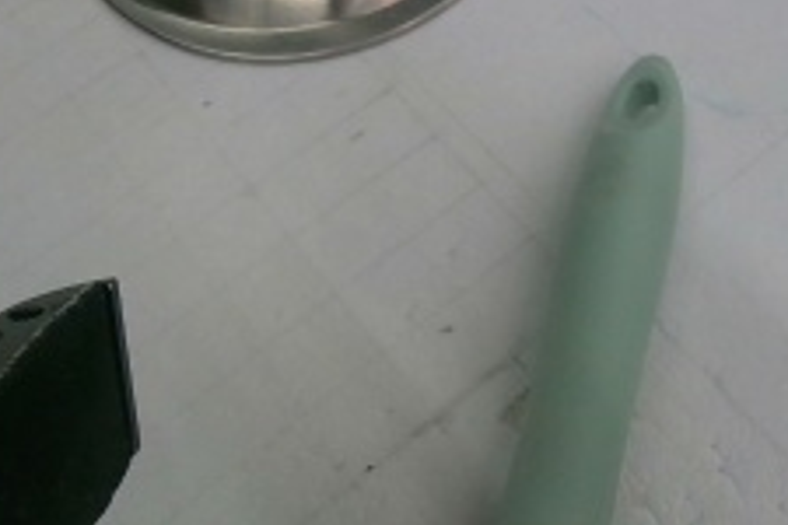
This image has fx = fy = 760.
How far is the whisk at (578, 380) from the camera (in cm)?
15.8
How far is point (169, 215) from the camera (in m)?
0.200
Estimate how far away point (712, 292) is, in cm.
18.4
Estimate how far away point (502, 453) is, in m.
0.173
